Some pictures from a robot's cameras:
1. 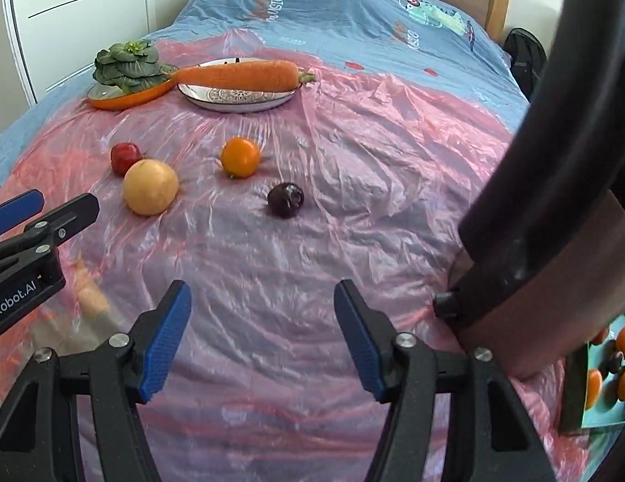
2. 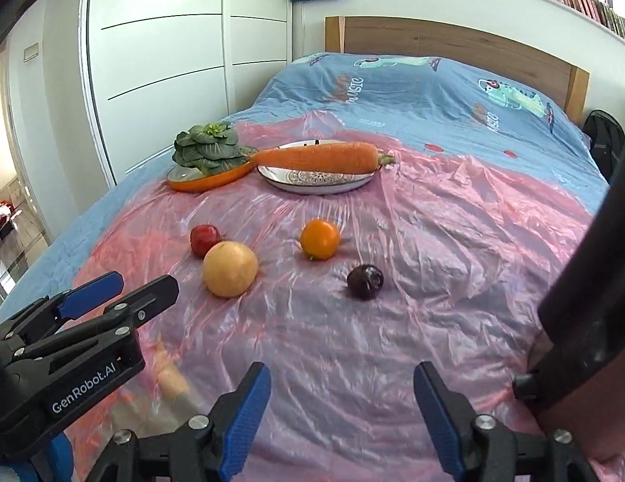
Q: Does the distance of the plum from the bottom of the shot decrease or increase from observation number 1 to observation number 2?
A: Decrease
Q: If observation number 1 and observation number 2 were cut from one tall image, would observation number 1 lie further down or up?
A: Down
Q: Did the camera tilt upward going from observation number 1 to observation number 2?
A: Yes
